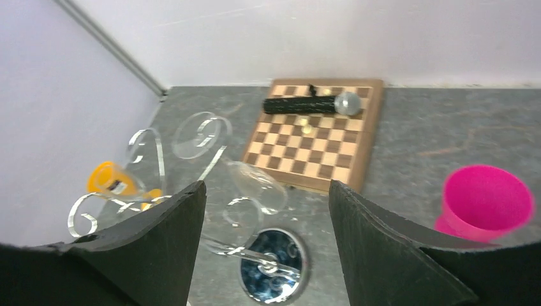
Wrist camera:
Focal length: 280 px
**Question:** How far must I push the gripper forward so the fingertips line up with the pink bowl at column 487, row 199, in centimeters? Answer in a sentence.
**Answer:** Along the tool axis, the pink bowl at column 487, row 199 sits beyond the tool tip by 9.9 cm.

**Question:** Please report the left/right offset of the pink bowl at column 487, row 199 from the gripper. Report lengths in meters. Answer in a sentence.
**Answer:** To line the gripper up with the pink bowl at column 487, row 199, it needs to move 0.288 m right.

